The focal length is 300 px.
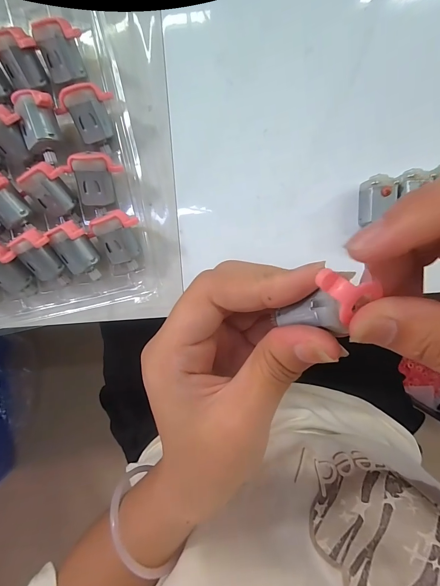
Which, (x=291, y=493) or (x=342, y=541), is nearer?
(x=342, y=541)

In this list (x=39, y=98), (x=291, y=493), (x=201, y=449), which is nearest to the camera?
(x=201, y=449)

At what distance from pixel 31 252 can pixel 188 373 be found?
0.376ft

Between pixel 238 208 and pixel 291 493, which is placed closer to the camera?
pixel 238 208

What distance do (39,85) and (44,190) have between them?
0.063m

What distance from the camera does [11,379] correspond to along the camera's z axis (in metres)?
0.969

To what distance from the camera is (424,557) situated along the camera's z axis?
16.5 centimetres

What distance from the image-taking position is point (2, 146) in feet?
0.549

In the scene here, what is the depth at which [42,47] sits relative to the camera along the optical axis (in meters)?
0.160

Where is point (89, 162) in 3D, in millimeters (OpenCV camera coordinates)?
(-71, -71, 161)

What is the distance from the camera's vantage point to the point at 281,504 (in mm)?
218

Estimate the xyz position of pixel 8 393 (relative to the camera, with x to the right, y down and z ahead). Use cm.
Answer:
(-68.4, 32.6, 95.9)

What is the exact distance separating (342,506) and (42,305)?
24.3 centimetres

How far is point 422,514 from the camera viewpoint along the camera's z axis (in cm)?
18.2

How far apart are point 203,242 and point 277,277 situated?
9.0 cm

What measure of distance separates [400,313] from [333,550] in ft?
0.563

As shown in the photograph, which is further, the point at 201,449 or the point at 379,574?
the point at 379,574

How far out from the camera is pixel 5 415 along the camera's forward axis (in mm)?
949

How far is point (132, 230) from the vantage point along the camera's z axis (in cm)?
17.0

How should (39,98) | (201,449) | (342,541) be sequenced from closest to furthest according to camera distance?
(201,449) < (39,98) < (342,541)

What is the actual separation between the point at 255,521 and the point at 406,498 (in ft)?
0.332

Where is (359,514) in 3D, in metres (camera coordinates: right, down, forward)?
(0.093, 0.149, 0.199)

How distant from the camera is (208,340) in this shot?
0.401 feet
